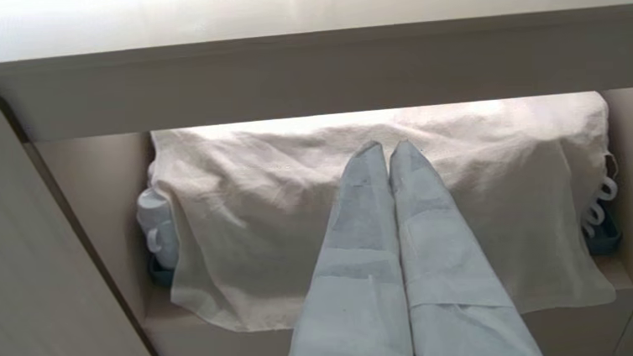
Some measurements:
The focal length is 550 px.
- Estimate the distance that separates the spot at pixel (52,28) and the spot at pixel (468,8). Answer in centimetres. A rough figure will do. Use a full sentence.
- The distance from the spot at pixel (52,28) to the spot at pixel (468,8) is 44cm.
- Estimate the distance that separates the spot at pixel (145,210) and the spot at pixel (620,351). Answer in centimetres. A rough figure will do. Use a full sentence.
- The distance from the spot at pixel (145,210) to the spot at pixel (620,351) is 87cm.
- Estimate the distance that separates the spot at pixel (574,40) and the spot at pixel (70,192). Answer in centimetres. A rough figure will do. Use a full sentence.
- The distance from the spot at pixel (574,40) to the spot at pixel (70,192) is 62cm.
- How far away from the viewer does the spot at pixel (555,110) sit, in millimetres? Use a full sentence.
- The distance from the camera to the spot at pixel (555,110) is 835mm.
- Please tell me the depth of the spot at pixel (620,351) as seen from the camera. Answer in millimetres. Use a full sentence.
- The camera is separated from the spot at pixel (620,351) by 969mm.
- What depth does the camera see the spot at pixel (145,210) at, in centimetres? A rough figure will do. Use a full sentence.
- The distance from the camera to the spot at pixel (145,210) is 86cm.
